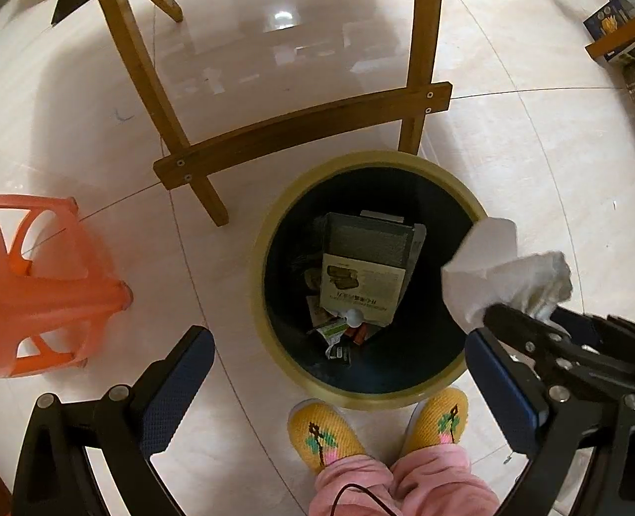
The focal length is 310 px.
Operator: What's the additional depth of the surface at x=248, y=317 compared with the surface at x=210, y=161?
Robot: 18.7 cm
